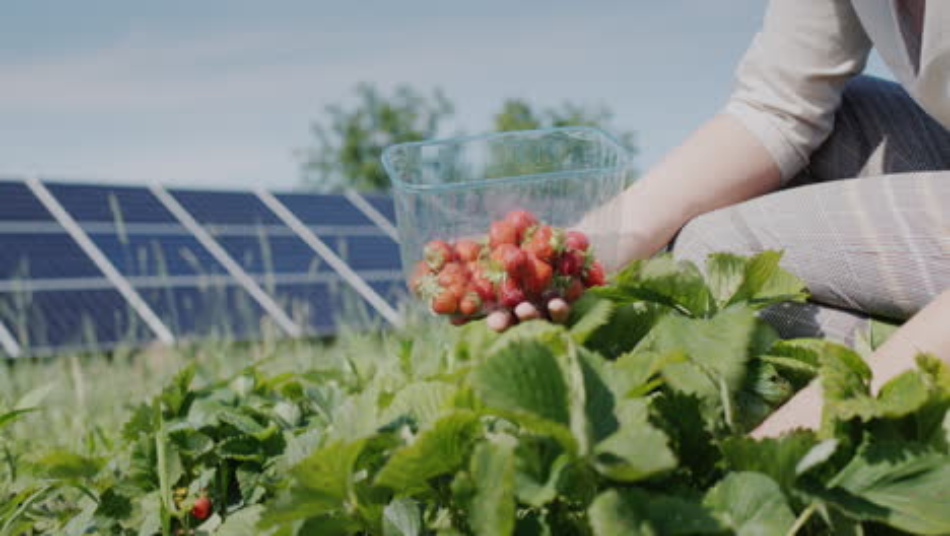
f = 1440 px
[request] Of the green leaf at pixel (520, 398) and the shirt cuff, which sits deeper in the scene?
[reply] The shirt cuff
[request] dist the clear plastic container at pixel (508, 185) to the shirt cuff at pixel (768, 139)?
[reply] 0.31 m
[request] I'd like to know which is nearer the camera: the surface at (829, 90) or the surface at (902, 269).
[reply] The surface at (902, 269)
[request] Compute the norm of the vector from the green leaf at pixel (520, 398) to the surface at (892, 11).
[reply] 0.60 m
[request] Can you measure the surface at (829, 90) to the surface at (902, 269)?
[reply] 0.30 m
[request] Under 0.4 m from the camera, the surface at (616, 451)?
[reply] No
